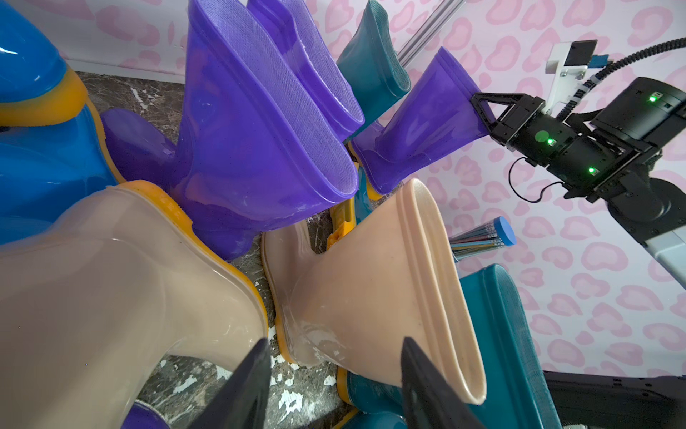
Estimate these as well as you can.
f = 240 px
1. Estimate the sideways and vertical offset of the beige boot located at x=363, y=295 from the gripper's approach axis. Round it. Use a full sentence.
To center the beige boot located at x=363, y=295 on the tool axis, the gripper moves 1in right and 3in down.
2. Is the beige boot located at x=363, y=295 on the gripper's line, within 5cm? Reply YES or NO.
NO
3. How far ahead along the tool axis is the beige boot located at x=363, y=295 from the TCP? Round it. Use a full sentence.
Projected onto the approach axis, the distance from the fingertips to the beige boot located at x=363, y=295 comes to 4in.
